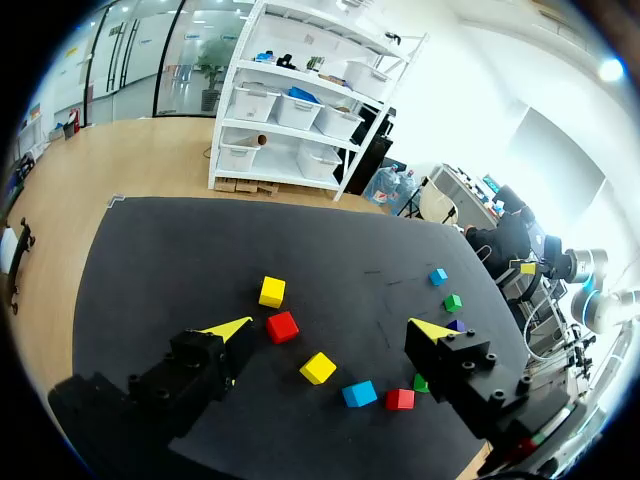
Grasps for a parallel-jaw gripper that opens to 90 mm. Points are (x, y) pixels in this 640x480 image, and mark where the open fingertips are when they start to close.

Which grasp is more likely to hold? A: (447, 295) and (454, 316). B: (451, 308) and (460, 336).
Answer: A

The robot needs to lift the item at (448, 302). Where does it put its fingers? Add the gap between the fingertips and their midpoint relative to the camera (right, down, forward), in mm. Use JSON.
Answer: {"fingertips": [[446, 292], [455, 319]], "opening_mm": 76, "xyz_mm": [296, 149, 439]}

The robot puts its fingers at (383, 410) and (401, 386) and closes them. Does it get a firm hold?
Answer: Yes

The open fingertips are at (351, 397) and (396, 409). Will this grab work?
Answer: No

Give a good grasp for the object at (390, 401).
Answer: [[375, 395], [414, 405]]

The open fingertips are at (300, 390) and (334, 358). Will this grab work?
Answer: Yes

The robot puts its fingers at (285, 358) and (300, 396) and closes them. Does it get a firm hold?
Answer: No

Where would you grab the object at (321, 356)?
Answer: [[300, 355], [328, 383]]

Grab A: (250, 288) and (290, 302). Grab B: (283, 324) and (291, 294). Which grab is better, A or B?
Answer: A

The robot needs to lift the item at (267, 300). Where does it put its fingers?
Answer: [[253, 291], [287, 299]]

